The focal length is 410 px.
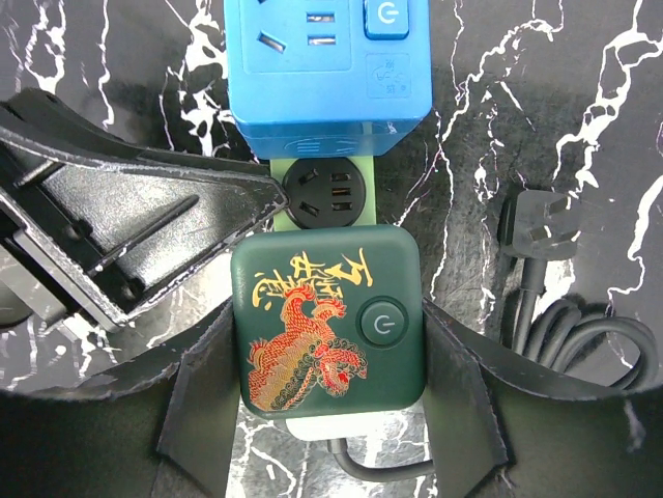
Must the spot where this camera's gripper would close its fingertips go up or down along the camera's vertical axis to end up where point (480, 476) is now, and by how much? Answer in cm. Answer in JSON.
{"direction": "down", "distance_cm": 2.6}

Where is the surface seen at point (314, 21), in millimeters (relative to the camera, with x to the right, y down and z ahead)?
(-6, -63, 109)

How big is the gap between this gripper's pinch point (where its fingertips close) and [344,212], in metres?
0.047

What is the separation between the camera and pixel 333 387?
0.119 m

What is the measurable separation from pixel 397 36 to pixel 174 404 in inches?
4.09

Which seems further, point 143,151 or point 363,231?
point 143,151

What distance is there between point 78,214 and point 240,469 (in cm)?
21.0

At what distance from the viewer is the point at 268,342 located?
0.388 feet

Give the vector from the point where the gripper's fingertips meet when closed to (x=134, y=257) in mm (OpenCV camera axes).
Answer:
(-81, -18, 16)

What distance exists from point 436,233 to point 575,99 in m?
0.102

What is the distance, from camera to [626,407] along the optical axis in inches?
1.69

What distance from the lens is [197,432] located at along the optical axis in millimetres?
92

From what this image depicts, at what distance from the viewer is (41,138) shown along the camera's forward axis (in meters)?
0.142

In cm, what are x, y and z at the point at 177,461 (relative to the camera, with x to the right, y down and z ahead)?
(-3.2, 4.2, 8.1)

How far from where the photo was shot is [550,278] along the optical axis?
0.235 meters

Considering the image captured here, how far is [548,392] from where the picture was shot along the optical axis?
0.065m

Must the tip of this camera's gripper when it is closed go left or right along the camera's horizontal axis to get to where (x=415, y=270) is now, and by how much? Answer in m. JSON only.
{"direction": "right", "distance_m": 0.026}

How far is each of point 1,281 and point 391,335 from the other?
0.490 ft

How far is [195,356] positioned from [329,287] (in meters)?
0.042

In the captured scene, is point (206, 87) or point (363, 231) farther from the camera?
point (206, 87)

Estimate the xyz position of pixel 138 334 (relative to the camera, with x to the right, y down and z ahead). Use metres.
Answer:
(-0.132, 0.054, 0.269)

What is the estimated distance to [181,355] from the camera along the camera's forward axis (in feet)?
0.298

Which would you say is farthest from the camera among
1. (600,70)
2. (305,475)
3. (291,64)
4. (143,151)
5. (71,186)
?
(305,475)

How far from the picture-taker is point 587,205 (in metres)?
0.225

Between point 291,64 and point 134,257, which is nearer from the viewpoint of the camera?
point 291,64

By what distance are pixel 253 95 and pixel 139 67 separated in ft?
0.557

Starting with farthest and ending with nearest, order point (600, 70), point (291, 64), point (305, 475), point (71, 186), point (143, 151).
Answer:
point (305, 475) > point (600, 70) > point (143, 151) > point (71, 186) > point (291, 64)
